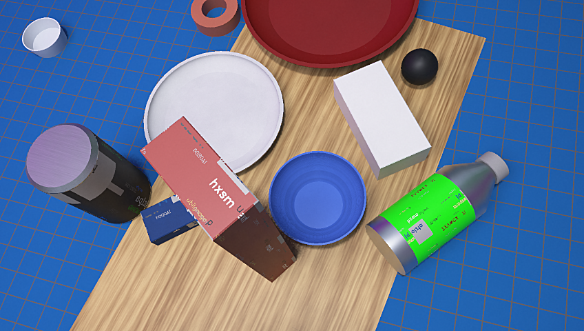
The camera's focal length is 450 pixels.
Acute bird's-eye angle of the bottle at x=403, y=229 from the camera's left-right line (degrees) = 36
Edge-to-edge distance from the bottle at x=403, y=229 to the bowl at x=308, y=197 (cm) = 0.7
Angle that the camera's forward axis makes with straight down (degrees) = 21
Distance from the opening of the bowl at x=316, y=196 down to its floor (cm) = 3.0
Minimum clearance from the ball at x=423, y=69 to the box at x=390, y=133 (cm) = 2.0
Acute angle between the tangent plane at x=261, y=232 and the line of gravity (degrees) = 0
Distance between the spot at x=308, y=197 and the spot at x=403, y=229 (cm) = 11.1
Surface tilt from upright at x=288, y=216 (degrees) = 44
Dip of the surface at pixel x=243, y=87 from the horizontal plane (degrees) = 0
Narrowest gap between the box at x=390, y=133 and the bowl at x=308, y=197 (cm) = 2.0
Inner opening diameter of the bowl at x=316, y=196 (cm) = 9.2
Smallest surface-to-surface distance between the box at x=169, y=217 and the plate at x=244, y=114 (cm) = 1.0
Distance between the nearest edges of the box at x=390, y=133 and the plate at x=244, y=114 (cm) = 5.8
